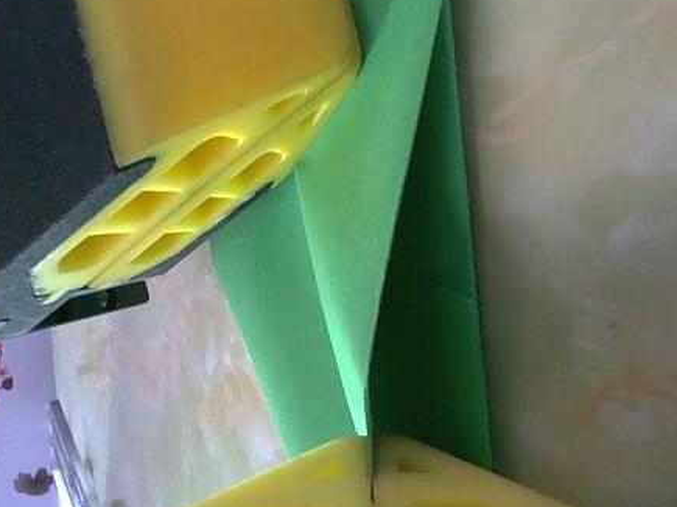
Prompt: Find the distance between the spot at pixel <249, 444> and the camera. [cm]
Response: About 16.7 centimeters

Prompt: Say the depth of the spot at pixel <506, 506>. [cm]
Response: About 7.0 centimeters

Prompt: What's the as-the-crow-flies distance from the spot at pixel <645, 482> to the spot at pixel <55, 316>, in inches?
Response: About 4.3 inches

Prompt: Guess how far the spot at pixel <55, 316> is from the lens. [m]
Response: About 0.125 meters

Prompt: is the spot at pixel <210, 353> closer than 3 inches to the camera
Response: No

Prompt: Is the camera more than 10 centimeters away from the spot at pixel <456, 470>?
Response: No

